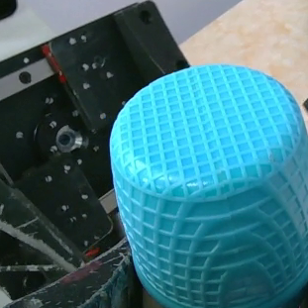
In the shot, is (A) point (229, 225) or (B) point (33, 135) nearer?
(A) point (229, 225)

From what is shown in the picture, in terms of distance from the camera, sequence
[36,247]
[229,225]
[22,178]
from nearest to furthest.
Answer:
[229,225], [36,247], [22,178]

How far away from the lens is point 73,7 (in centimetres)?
71.6

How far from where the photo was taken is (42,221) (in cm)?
18.0

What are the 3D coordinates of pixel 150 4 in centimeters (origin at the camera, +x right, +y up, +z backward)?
(-0.1, 8.1, -24.0)

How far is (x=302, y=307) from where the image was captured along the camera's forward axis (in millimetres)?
115

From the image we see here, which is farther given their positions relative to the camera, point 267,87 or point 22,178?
point 22,178

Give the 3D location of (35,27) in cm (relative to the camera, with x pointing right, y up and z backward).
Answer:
(-5.9, 6.4, -23.6)

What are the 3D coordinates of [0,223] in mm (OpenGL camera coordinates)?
(-58, -27, -180)

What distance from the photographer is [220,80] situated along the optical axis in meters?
0.09

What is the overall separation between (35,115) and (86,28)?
0.05 meters

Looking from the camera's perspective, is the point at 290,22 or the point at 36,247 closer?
the point at 36,247

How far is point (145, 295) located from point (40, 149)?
0.15 metres

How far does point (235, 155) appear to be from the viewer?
0.232 ft

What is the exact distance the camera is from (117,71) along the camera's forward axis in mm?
243

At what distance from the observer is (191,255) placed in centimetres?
7.7

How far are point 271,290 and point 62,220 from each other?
0.16 meters

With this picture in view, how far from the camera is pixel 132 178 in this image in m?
0.07

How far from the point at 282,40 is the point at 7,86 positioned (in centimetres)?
48.0

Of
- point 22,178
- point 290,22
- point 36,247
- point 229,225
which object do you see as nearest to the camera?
point 229,225

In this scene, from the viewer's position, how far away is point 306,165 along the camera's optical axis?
0.08 meters

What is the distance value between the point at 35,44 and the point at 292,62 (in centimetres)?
42.1

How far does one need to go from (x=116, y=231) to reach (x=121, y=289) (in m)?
0.15
